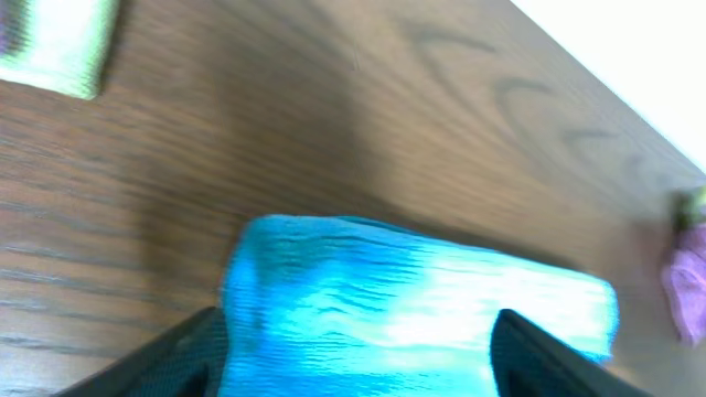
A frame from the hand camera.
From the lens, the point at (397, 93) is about 228 millimeters away.
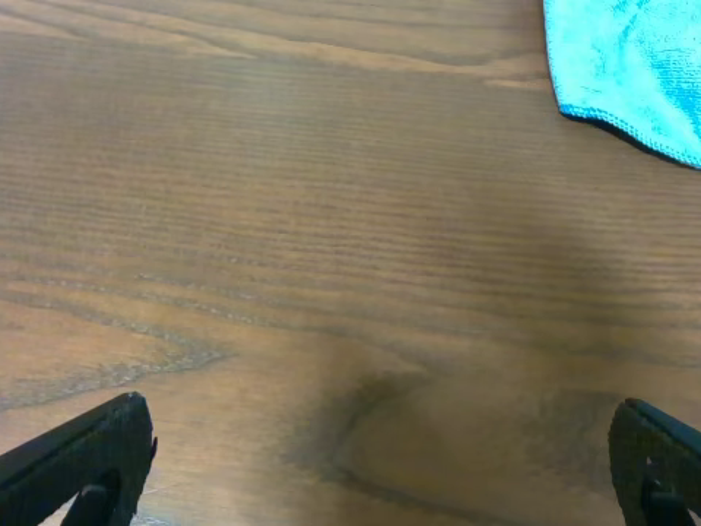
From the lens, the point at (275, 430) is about 180 millimeters away.
